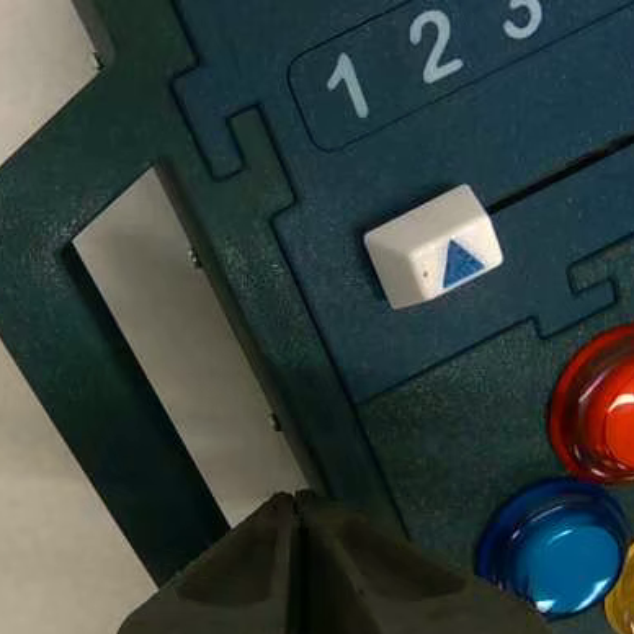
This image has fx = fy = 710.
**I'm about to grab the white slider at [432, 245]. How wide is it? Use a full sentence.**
The width of the white slider at [432, 245] is 1.9cm.

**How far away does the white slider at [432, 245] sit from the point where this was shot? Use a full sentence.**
From the lens, the white slider at [432, 245] is about 10.7cm away.

